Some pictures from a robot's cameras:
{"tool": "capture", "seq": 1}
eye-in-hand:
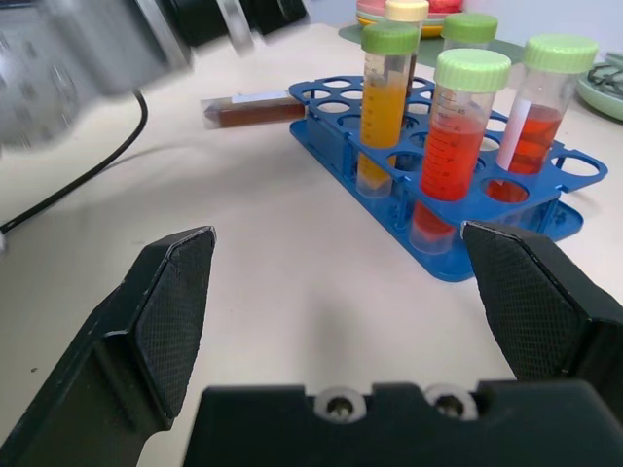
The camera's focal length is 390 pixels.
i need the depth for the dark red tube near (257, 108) 38.7 centimeters
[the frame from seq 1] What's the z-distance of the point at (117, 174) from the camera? 31.3 centimeters
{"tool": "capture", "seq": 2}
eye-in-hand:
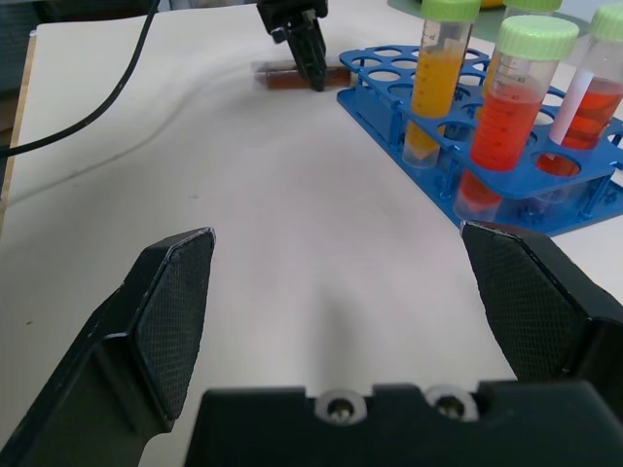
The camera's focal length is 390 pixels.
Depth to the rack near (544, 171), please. 21.8 centimeters
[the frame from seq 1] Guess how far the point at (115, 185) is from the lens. 30.0 centimeters
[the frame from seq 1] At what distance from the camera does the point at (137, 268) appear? 7.2 centimeters
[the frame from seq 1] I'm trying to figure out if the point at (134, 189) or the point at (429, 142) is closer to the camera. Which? The point at (429, 142)
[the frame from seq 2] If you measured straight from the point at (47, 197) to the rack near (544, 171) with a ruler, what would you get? 31.8 centimeters
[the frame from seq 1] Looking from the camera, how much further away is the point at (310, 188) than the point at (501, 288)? 21.5 centimeters
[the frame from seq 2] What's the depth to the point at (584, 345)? 6.1 centimeters
